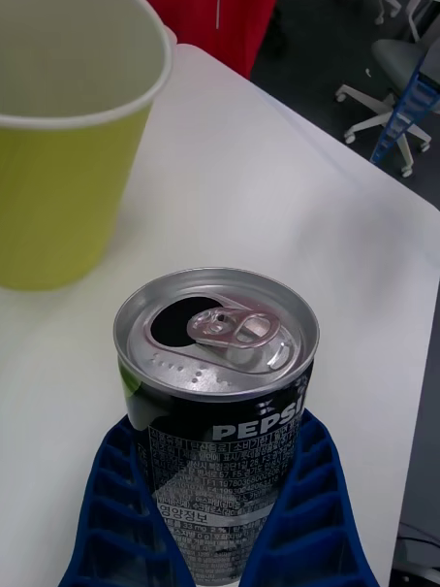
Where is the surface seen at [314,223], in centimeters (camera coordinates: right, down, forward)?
(14.4, -10.6, 58.0)

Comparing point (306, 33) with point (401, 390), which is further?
point (306, 33)

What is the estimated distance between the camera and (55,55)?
343 mm

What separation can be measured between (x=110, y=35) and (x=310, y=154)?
1.399 feet

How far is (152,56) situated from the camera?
0.941ft

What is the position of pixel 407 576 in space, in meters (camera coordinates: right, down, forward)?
(0.249, 0.376, 0.495)

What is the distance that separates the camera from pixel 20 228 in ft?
0.929

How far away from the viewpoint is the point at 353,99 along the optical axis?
240.9 centimetres

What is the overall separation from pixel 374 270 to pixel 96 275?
1.317 ft

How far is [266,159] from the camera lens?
2.016 ft

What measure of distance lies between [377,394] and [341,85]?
7.749 ft

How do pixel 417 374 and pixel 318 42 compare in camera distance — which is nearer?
pixel 417 374

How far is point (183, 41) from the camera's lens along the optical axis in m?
0.800

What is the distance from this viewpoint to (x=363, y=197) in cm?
65.2

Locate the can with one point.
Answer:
[218,413]

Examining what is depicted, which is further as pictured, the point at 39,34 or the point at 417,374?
the point at 417,374

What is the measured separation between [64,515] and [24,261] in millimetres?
215

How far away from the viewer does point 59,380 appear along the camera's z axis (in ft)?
1.171
